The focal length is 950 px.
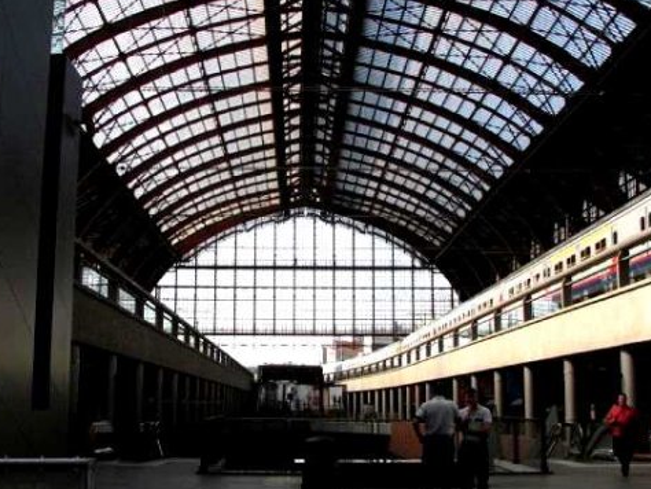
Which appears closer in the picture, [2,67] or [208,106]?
[2,67]

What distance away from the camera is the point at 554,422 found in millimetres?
25802

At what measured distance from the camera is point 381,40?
4874 cm

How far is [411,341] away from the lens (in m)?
67.3

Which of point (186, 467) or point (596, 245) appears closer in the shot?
point (186, 467)

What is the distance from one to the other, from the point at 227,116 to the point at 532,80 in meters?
20.6

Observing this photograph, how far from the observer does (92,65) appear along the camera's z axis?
148ft

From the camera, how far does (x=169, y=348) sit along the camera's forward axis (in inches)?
1441

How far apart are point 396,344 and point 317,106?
67.8ft

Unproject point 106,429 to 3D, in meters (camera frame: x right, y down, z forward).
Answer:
(-5.50, 4.64, 23.63)

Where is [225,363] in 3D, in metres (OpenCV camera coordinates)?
(-6.97, 8.31, 66.12)

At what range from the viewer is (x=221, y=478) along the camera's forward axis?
18440 mm

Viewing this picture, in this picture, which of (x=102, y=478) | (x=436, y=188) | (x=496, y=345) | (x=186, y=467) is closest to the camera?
(x=102, y=478)

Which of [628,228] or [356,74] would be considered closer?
[628,228]

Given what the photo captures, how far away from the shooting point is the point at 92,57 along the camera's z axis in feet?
146

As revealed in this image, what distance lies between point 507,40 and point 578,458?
25.6 m

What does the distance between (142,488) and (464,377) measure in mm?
31987

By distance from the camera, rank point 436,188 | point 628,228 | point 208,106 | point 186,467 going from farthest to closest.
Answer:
1. point 436,188
2. point 208,106
3. point 628,228
4. point 186,467

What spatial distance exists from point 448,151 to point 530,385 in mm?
31764

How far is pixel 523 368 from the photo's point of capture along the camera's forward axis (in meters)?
34.5

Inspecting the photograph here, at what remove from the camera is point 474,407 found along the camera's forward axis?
12.5 metres

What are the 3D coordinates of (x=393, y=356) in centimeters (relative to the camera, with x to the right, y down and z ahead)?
(505, 832, 7052)

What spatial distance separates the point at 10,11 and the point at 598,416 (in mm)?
30053
